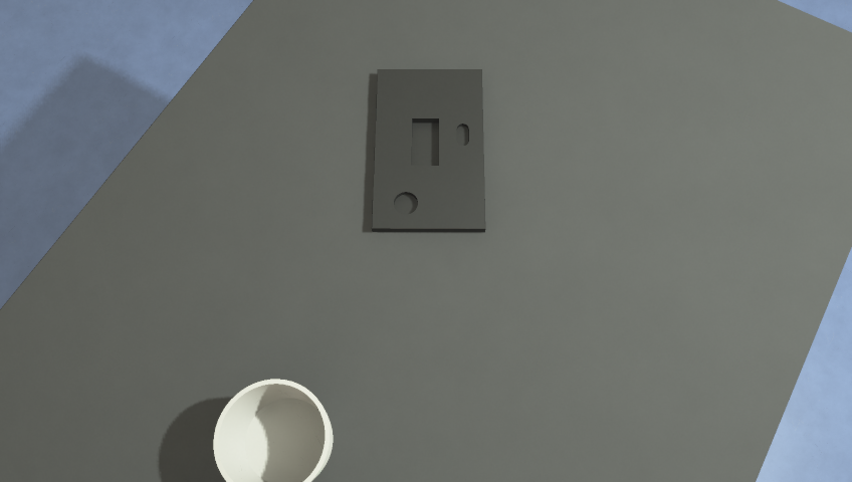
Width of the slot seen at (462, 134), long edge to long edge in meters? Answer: 0.011
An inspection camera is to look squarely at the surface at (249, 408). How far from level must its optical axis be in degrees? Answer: 6
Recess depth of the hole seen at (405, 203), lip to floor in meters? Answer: 0.005
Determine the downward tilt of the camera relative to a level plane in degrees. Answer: 71
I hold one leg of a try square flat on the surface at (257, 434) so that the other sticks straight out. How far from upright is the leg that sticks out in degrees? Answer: 0
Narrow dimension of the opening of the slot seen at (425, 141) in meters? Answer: 0.024
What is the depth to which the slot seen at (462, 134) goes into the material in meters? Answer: 0.004
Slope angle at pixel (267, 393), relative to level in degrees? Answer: 84
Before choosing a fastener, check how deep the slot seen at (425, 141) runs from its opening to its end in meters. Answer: 0.007
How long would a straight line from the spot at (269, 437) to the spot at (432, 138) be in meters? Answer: 0.283
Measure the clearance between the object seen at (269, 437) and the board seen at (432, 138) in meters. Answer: 0.143
